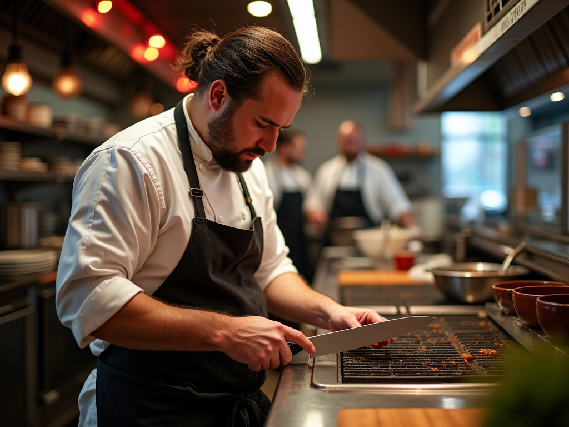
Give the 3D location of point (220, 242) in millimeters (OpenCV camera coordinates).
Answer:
(-160, 71, 1255)

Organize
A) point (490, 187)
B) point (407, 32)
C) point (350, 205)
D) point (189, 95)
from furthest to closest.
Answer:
point (490, 187) → point (350, 205) → point (407, 32) → point (189, 95)

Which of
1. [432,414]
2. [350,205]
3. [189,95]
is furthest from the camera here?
[350,205]

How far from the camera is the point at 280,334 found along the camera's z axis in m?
1.07

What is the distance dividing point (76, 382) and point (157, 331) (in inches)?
92.6

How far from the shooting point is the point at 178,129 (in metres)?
1.28

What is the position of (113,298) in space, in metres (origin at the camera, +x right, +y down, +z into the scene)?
(-0.34, 0.17, 0.99)

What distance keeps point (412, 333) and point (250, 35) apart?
0.89m

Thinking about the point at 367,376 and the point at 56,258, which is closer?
the point at 367,376

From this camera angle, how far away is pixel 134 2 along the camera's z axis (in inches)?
108

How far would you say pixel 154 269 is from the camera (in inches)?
45.9

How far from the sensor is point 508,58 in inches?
76.8

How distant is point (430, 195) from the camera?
712 centimetres

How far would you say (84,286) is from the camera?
39.6 inches

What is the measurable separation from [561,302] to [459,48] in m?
0.94

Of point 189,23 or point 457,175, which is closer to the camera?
point 189,23

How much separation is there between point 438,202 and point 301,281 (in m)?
5.20

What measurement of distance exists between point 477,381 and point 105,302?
75cm

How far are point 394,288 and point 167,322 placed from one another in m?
1.27

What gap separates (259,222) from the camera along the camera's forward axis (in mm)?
1456

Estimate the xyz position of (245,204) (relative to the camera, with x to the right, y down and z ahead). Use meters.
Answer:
(-0.11, -0.03, 1.43)

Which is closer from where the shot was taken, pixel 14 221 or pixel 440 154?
pixel 14 221

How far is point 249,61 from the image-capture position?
121 centimetres
